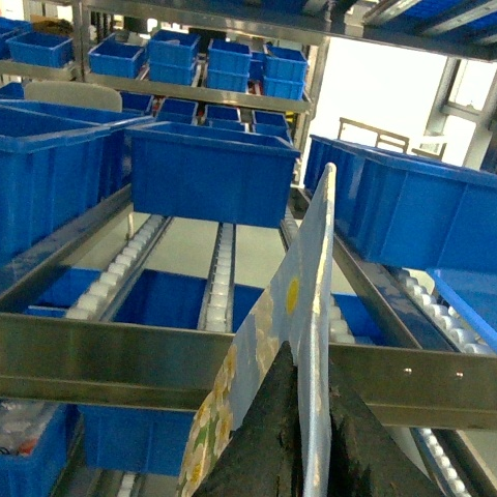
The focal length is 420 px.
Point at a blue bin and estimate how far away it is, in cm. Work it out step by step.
Location: (193, 171)
Edge pixels: (133, 164), (289, 183)
Apparent span = √((289 − 133)² + (183 − 164)²) = 157 px
Physical span ≈ 30.2 cm
Distance = focal length × physical span / apparent span = 420 × 30.2 / 157 = 80.8 cm
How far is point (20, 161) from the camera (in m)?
0.490
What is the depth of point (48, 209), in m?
0.588
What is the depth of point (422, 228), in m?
0.623
